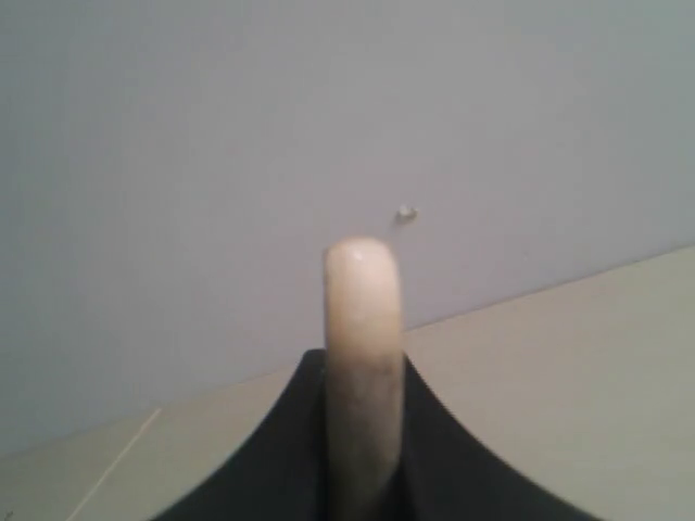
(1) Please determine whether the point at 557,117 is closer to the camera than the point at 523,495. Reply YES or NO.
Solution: NO
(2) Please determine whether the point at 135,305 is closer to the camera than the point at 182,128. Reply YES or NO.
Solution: NO
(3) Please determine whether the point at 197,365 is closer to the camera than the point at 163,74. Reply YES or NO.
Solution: NO
